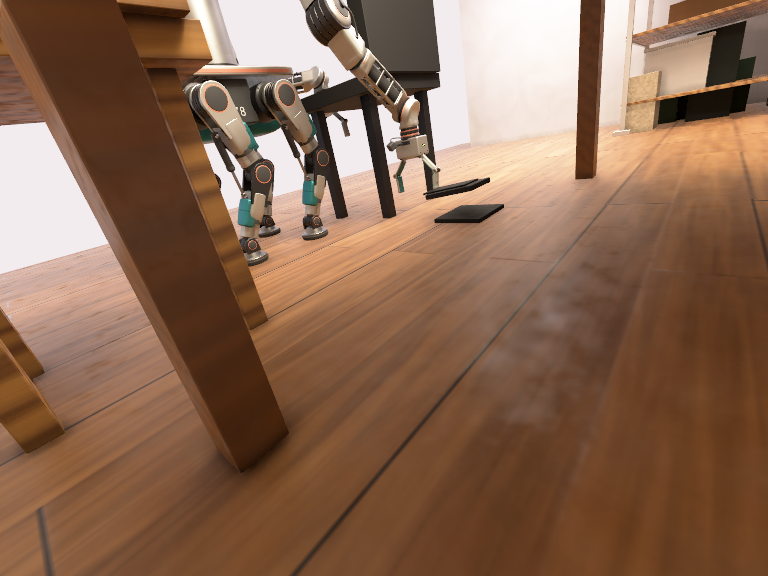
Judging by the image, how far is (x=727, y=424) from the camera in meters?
0.295

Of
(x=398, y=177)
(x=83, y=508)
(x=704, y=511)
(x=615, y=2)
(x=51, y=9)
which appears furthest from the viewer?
(x=615, y=2)

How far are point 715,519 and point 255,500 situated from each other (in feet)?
1.169

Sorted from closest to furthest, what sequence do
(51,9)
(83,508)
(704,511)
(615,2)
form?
(51,9) < (704,511) < (83,508) < (615,2)

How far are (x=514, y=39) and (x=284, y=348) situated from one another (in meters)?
4.216

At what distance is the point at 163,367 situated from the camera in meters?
0.578

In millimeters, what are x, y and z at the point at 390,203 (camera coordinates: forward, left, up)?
(1309, -25, 324)

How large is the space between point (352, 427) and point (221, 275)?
209 mm

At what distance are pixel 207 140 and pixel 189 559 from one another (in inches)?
43.65

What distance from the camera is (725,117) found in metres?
2.204

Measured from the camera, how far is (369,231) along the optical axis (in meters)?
1.192

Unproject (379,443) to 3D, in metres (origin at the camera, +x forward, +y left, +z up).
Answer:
(0.347, 0.005, -0.158)

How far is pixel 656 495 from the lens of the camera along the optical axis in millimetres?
255

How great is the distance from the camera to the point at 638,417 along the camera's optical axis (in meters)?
0.318

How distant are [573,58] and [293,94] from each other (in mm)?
3422

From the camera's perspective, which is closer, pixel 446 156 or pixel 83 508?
pixel 83 508

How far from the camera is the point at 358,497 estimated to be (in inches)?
11.73

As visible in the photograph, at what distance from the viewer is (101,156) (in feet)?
0.765

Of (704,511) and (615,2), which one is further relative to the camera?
(615,2)

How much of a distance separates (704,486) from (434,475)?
0.201 m

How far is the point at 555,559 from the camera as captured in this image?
230 millimetres

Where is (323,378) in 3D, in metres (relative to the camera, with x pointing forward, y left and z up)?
(0.465, 0.082, -0.123)

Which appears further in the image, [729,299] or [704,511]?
[729,299]
